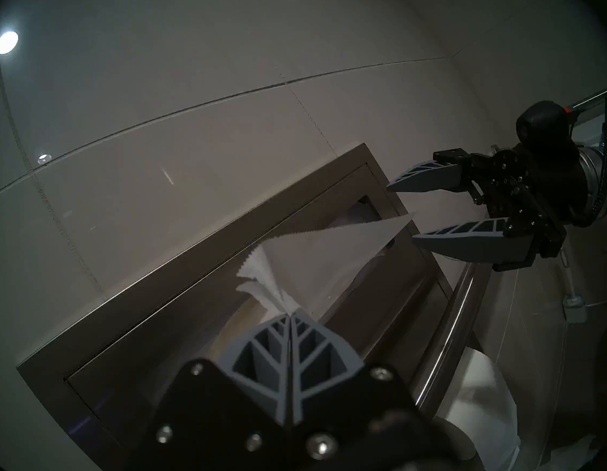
[request] Find out if the point at <171, 116> is farther than 30 centimetres from the camera
[reply] nope
[request] Taking the point at <162, 344> as the closer one, how much farther is the point at <343, 299>, in cm? No need to be exact.
[reply] 11 centimetres
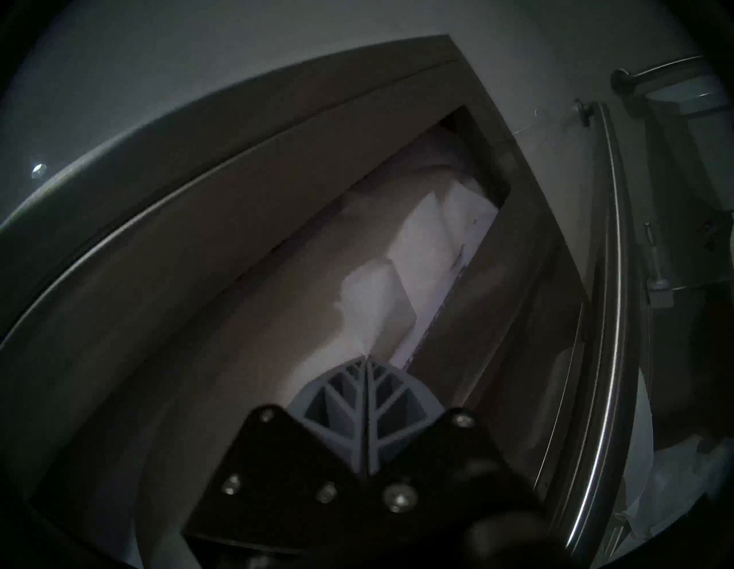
[request] Find out if the point at <264, 380> is farther than 20 centimetres from the camera
[reply] nope
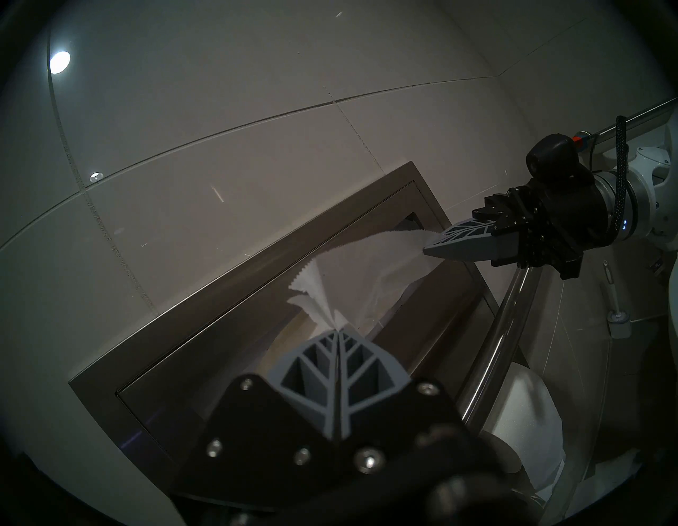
[request] Find out if the point at <114, 325> is farther than 30 centimetres from the camera
[reply] nope
